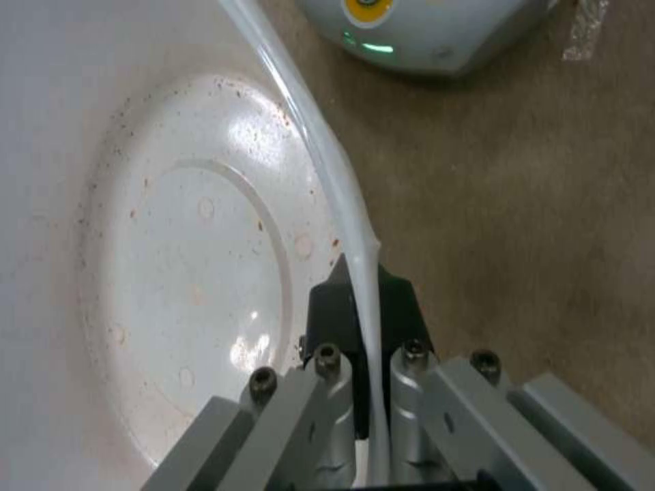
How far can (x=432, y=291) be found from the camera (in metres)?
0.720

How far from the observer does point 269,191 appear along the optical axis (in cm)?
18.3

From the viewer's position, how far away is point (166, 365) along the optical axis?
8.15 inches

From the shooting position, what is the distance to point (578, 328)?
0.630 meters

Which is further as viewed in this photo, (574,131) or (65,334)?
(574,131)

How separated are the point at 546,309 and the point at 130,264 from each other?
0.706 m

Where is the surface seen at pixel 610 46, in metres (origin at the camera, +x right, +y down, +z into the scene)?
(0.481, -0.256, 0.561)

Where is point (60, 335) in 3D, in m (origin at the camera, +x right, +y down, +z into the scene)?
(-0.163, 0.041, 0.203)

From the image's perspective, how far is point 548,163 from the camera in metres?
0.612

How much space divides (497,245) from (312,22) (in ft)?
1.572

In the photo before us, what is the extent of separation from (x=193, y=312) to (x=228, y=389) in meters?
0.040

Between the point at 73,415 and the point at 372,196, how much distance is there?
2.021 ft

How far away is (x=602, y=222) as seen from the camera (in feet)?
1.955

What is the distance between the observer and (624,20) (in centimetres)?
54.9

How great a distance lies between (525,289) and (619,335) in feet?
0.549

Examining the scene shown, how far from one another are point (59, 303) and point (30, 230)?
0.118ft

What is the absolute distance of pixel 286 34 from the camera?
29.67 inches

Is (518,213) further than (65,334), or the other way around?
(518,213)

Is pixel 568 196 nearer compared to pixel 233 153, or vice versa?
pixel 233 153

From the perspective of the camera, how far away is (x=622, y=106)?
0.565m

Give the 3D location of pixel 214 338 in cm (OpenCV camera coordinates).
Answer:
(-6.7, 4.1, 19.8)
